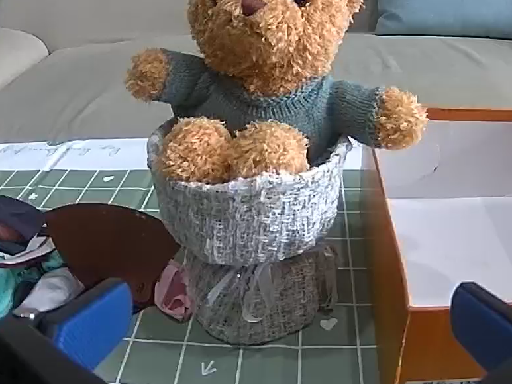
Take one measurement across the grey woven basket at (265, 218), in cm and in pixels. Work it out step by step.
Actual size ≈ 12.3 cm
Edge pixels: (155, 190), (337, 206)
Size in pixels = √((337 - 155)² + (206 - 190)²) = 183 px
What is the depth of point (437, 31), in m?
1.147
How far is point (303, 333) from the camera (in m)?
0.390
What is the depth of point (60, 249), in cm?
41.7
